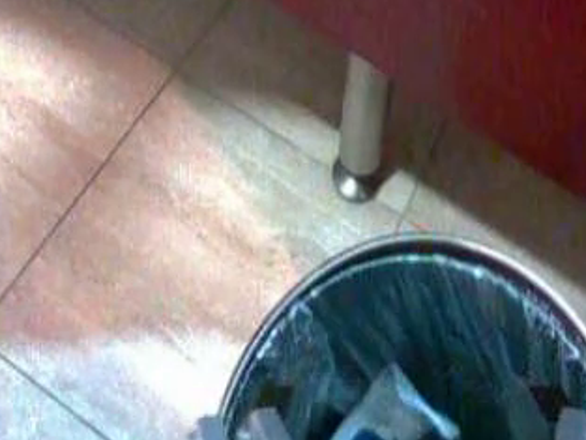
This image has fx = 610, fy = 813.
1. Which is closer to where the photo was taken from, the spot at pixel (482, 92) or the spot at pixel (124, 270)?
spot at pixel (482, 92)
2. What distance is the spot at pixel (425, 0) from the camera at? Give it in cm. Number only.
43.5
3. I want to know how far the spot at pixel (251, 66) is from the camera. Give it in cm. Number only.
76.6
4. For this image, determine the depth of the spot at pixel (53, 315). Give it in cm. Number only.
62.5
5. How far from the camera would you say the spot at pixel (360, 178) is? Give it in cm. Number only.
67.3
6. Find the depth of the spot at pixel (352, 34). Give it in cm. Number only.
49.6
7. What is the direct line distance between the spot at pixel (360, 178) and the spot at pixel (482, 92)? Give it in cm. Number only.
23.6
